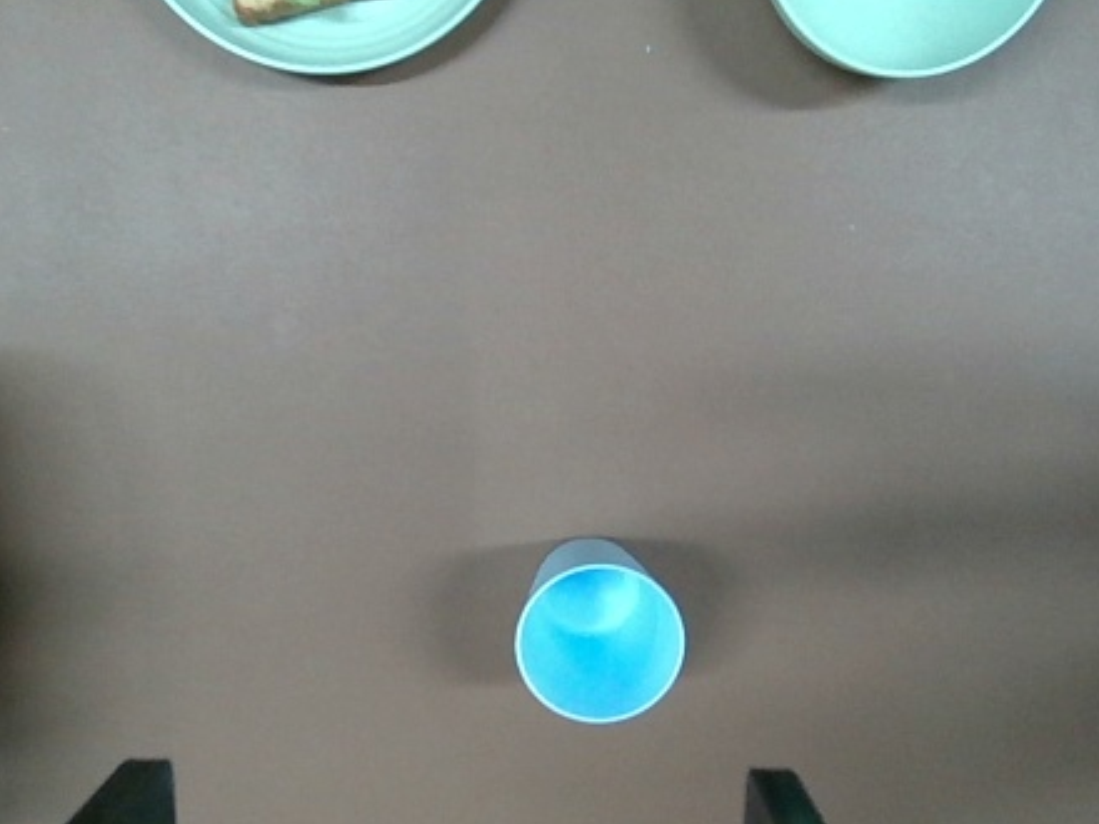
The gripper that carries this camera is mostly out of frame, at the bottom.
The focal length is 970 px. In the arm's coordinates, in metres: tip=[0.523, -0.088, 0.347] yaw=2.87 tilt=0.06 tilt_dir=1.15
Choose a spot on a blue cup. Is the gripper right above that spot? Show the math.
Blue cup: pixel (600, 632)
Spot straight below the gripper: (509, 475)
Offset right in the image ≈ 0.047 m
Offset up in the image ≈ -0.084 m
Image right, in the arm's axes = (cos(yaw), sin(yaw)) = (cos(2.87), sin(2.87)) = (-0.963, 0.268)
Image up, in the arm's axes = (-sin(yaw), cos(yaw)) = (-0.268, -0.963)
Move = offset right × image right + offset up × image up = 0.047 × (-0.963, 0.268) + (-0.084) × (-0.268, -0.963) = (-0.023, 0.093) m
Goal = tip + move = (0.523, -0.088) + (-0.023, 0.093) = (0.500, 0.005) m
Distance to move = √((-0.023)² + 0.093²) = 0.096 m
Lined up (within 0.02 m)? 0.096 ≥ 0.02, so no
